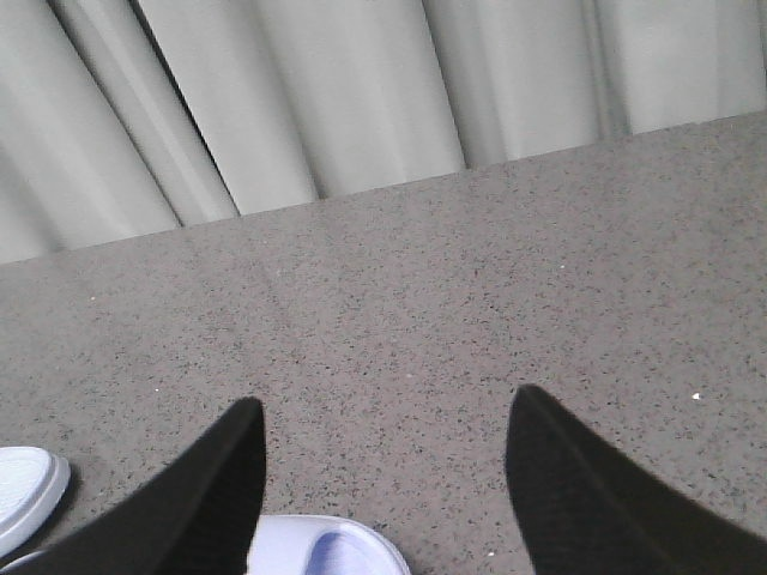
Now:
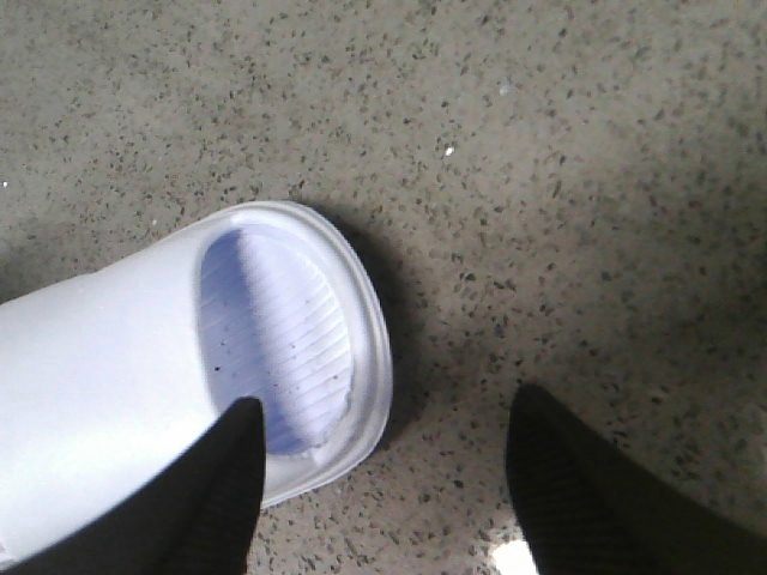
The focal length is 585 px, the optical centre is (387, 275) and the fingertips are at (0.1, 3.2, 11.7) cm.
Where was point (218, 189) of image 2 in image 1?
[324, 500]
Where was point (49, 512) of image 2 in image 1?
out of view
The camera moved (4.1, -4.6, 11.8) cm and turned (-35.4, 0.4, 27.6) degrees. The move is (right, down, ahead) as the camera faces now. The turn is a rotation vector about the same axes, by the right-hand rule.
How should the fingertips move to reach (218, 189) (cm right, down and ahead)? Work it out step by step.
Match in image 1: (324, 500)
Lens distortion: small
Without the rotation = (324, 500) rotated by (35.4, -0.4, -27.6) degrees = (344, 144)
Disparity in x = 344 - 218 = 126 px
Pixels from centre = 344 - 387 = -43 px
Depth = (focal length · move right - pixels from centre · move ahead) / disparity = (585 · 4.1 - (-43) · 11.8) / 126 = (2398.5 - (-507.4)) / 126 = 2905.9 / 126 = 23.1 cm
Right of the camera = (x - centre x) · depth / focal length = (218 - 387) · 23.1 / 585 = -6.7 cm
Down from the camera = (y - centre y) · depth / focal length = (189 - 275) · 23.1 / 585 = -3.4 cm
From the fingertips = (right, down, depth) - fingertips = (-6.7, -3.4, 23.1) - (0.1, 3.2, 11.7) = (-6.8, -6.6, 11.4) cm
Would closing now pinch that exact spot? no
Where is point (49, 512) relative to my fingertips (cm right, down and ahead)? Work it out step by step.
Match in image 1: out of view, so can't triangulate
Depth by eye ≈ 16.5 cm
Right of the camera ≈ -9.4 cm
Down from the camera ≈ 6.6 cm
From the fingertips = (right, down, depth) - fingertips = (-9.4, 6.6, 16.5) - (0.1, 3.2, 11.7) = (-9.5, 3.4, 4.8) cm
Would closing now pinch that exact spot? no
